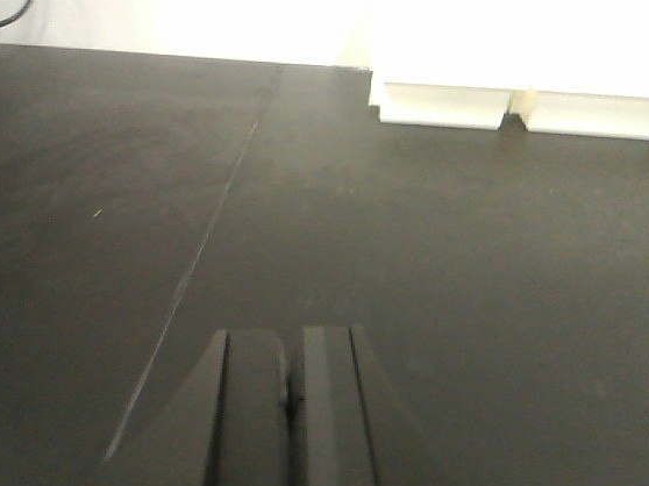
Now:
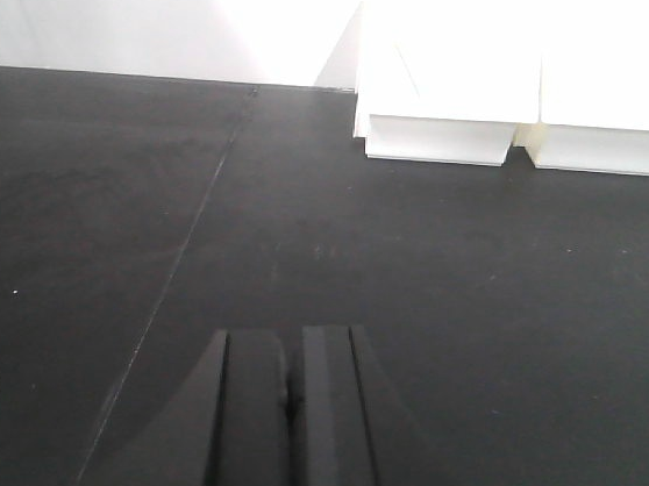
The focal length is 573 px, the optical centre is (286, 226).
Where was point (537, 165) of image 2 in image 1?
[529, 129]
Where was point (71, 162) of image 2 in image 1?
[127, 122]
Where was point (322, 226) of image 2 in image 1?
[342, 171]
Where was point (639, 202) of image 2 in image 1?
[616, 158]
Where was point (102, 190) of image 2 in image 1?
[156, 143]
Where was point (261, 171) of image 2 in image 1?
[289, 131]
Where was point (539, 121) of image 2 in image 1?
[530, 88]
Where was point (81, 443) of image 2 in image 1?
[161, 307]
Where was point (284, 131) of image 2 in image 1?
[308, 102]
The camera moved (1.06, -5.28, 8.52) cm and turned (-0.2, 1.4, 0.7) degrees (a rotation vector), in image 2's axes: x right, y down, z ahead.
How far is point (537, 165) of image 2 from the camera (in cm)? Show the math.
Match in image 1: (529, 129)
Lens distortion: small
With the camera's turn undone = (529, 129) rotated by (0.2, -1.4, -0.7) degrees = (512, 125)
Parallax in y = 125 - 165 = -40 px
Pixels from centre = 125 - 226 = -101 px
Depth = (focal length · move down - pixels from centre · move ahead) / parallax = (573 · (-5.28) - (-101) · 8.52) / (-40) = (-3025.44 - (-860.52)) / (-40) = -2164.92 / (-40) = 54.1 cm
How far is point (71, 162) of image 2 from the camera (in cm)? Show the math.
Match in image 1: (127, 122)
Lens distortion: small
With the camera's turn undone = (127, 122) rotated by (0.2, -1.4, -0.7) degrees = (110, 121)
Parallax in y = 121 - 162 = -41 px
Pixels from centre = 121 - 226 = -105 px
Depth = (focal length · move down - pixels from centre · move ahead) / parallax = (573 · (-5.28) - (-105) · 8.52) / (-41) = (-3025.44 - (-894.6)) / (-41) = -2130.84 / (-41) = 52.0 cm
